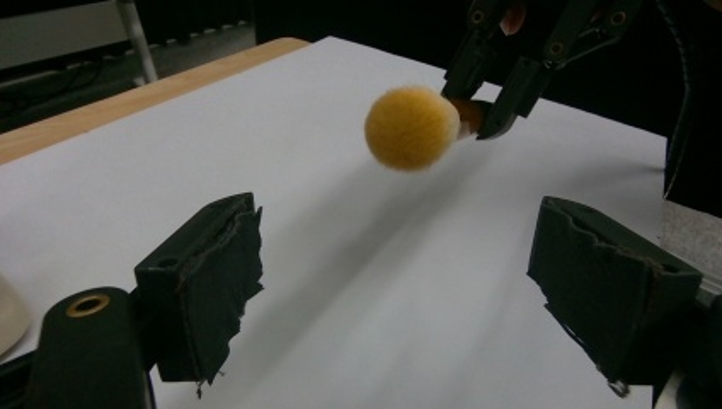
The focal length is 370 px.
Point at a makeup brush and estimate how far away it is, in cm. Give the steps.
Position in the image: (418, 121)
Edge pixels: (366, 117), (455, 139)
Size in the image = √((455 - 366)² + (139 - 117)²) = 92 px
Actual size ≈ 2.9 cm
Depth = focal length · actual size / size in the image = 370 · 2.9 / 92 = 11.7 cm
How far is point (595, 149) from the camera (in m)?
0.407
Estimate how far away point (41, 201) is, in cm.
28.6
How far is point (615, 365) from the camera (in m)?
0.069
